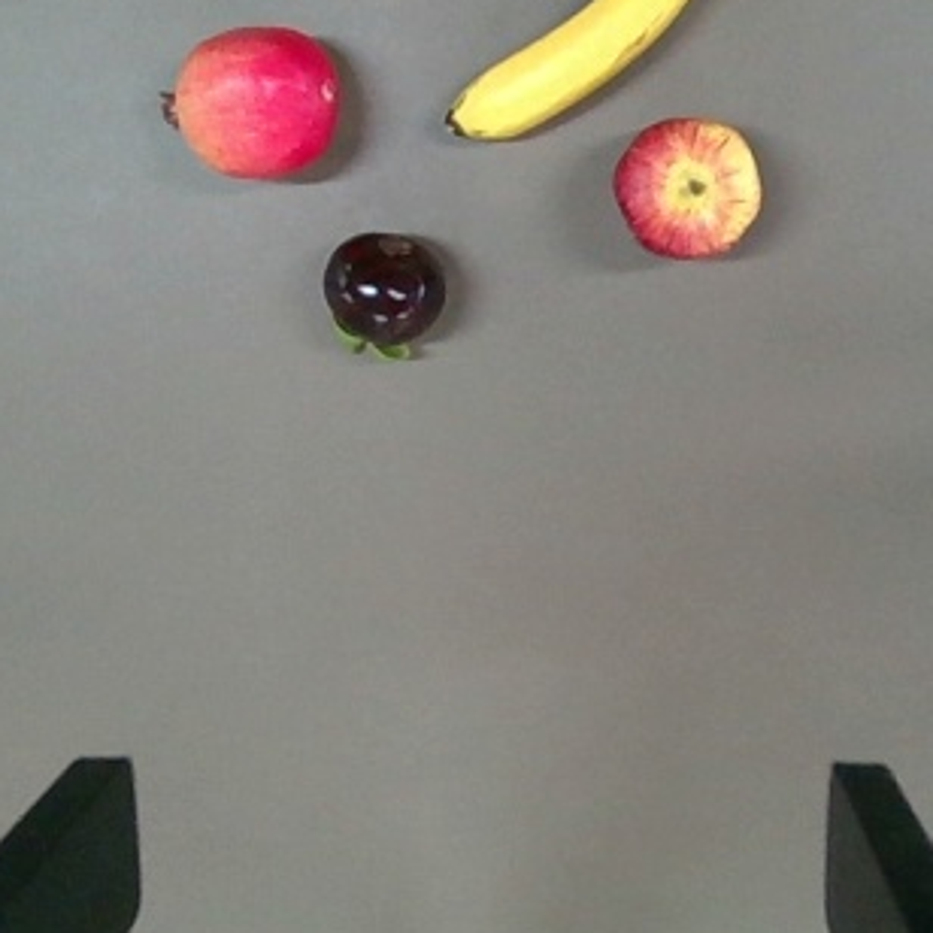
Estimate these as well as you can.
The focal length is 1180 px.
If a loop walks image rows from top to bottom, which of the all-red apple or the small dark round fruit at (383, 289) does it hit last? the small dark round fruit
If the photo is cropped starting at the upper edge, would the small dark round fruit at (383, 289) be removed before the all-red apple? no
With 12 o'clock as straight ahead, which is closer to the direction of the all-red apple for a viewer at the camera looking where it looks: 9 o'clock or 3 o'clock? 9 o'clock
